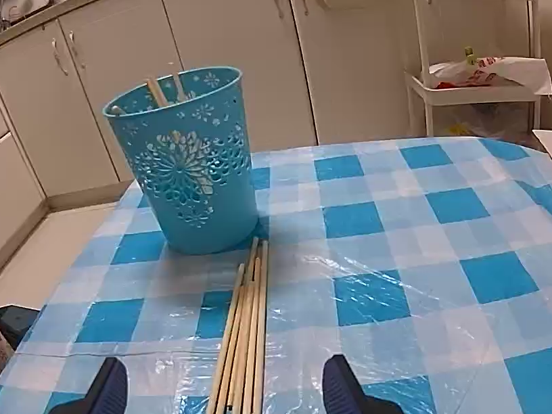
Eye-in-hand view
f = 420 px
- which way must the blue perforated basket at (187, 151) travel sideways to end up centred in the photo?
- right
- Is the width of the blue perforated basket at (187, 151) smaller than 10 in? (yes/no)
- yes
- For the blue perforated basket at (187, 151) to reach the location of the stick at (235, 294), what distances along the camera's left/right, up/down and forward/back are needed? Roughly is fine.
- right by 2 in, then down by 5 in, then forward by 1 in
